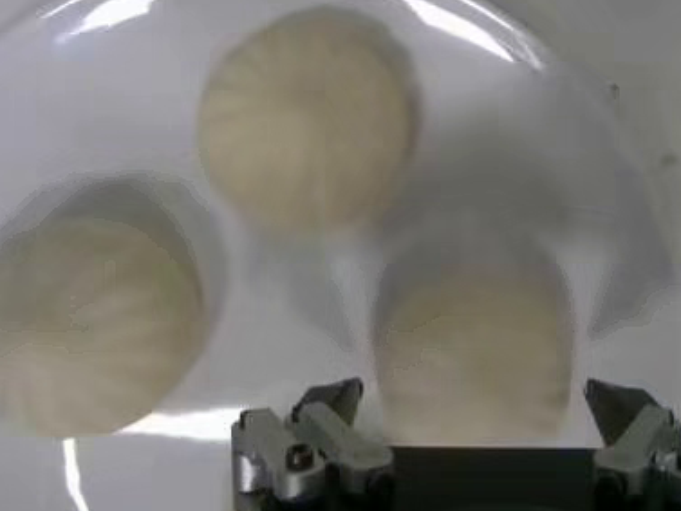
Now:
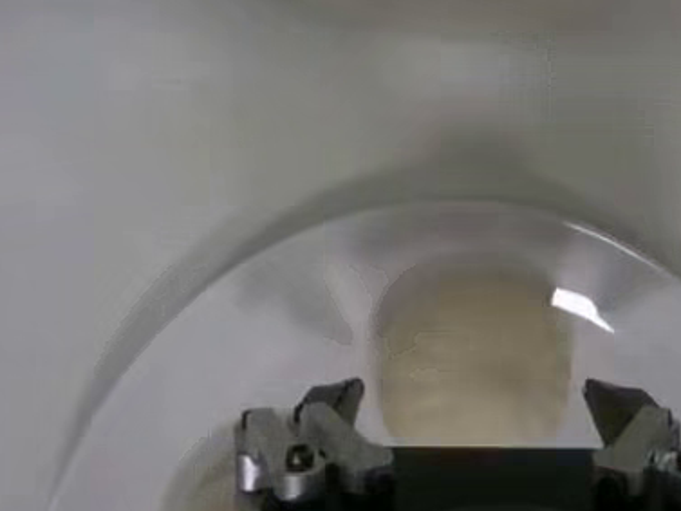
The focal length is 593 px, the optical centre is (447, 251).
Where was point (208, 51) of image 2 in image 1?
out of view
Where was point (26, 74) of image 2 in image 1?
out of view
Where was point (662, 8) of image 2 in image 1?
out of view
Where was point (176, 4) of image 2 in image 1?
out of view
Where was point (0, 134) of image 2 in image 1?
out of view
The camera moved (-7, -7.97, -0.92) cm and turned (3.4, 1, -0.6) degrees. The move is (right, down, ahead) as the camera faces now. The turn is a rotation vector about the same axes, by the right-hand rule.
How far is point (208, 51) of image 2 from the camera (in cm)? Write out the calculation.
In image 1: out of view, so can't triangulate
Depth: about 25.3 cm
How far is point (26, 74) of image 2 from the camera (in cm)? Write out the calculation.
In image 1: out of view, so can't triangulate
Depth: about 24.4 cm
